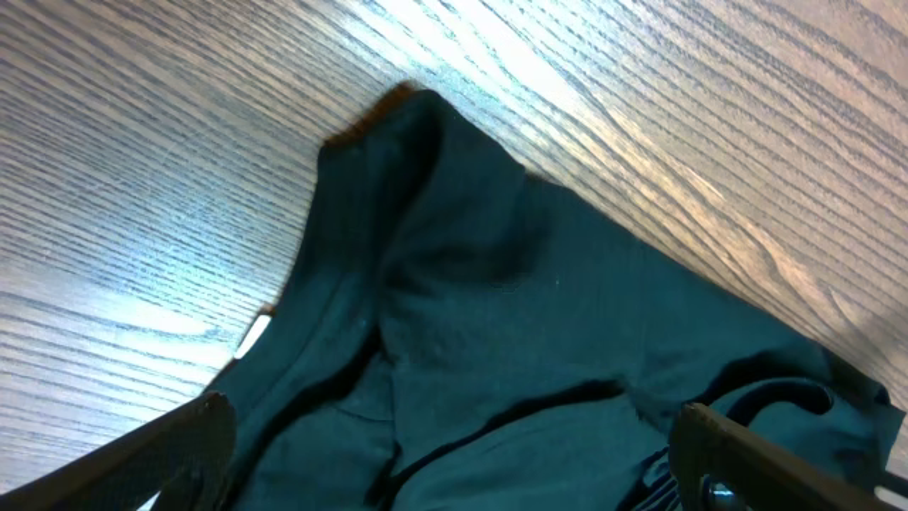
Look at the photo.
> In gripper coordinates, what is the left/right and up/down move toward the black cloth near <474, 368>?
right by 0.009 meters; down by 0.077 meters
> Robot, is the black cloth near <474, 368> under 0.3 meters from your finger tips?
yes
